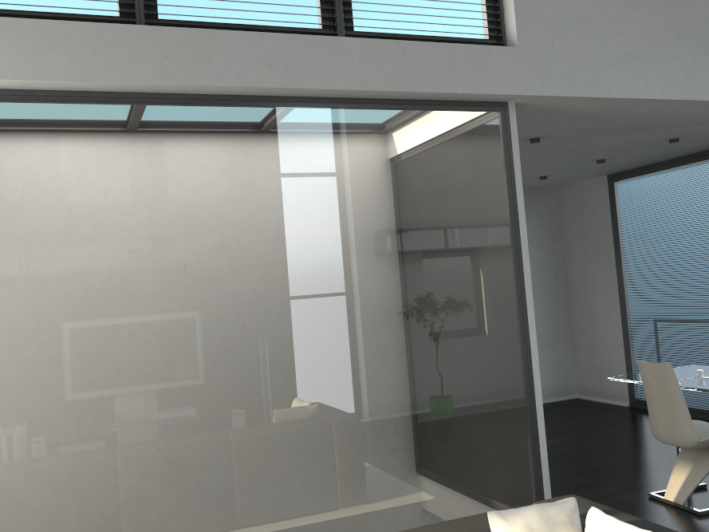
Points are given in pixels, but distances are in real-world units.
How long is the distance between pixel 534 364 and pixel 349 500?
1427mm

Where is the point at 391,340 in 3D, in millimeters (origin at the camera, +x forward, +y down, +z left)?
(4085, 431, -210)

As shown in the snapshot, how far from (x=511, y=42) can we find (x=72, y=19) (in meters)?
2.57

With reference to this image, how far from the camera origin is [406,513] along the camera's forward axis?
4.06 metres

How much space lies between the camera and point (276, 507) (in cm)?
377

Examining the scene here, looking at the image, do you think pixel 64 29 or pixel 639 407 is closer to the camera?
pixel 64 29

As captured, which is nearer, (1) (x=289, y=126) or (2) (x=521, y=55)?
(1) (x=289, y=126)

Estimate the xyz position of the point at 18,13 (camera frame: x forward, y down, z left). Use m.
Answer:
(3.43, -1.25, 1.66)

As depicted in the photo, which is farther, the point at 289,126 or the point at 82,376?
the point at 289,126

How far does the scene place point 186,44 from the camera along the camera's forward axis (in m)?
3.58

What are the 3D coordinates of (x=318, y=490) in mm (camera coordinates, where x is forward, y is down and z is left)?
(3869, 1220, 196)

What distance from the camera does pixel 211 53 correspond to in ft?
11.9

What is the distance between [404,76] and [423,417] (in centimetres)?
197

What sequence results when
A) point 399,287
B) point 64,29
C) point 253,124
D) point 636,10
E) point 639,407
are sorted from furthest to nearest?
point 639,407 → point 636,10 → point 399,287 → point 253,124 → point 64,29

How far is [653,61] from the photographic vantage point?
4.77 metres

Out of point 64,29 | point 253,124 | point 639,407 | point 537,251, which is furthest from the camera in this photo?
point 537,251

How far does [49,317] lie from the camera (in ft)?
11.2

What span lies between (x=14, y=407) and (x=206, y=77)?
1873mm

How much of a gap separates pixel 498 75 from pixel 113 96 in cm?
224

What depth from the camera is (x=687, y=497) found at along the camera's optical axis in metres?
4.70

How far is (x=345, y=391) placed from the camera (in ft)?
13.0

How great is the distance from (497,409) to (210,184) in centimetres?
217

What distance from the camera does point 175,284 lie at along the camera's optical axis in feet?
12.0
